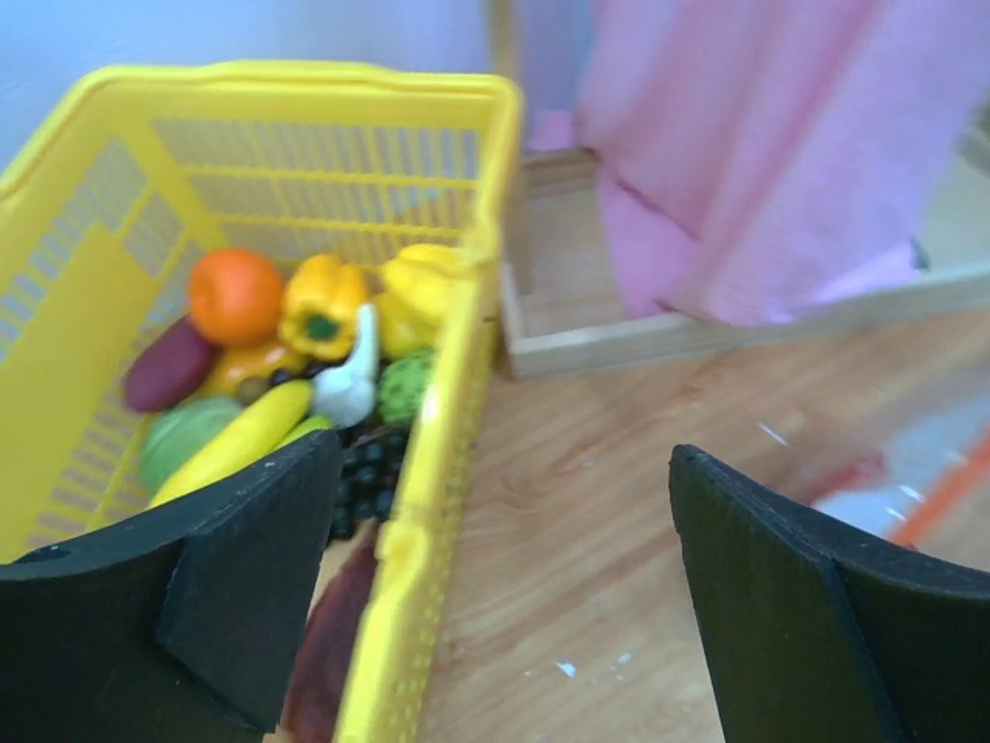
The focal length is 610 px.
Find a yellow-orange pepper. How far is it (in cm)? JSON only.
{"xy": [328, 290], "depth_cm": 49.0}
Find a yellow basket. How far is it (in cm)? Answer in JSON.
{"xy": [160, 166], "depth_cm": 47.2}
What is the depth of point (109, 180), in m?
0.439
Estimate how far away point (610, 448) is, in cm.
51.4
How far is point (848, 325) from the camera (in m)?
0.545
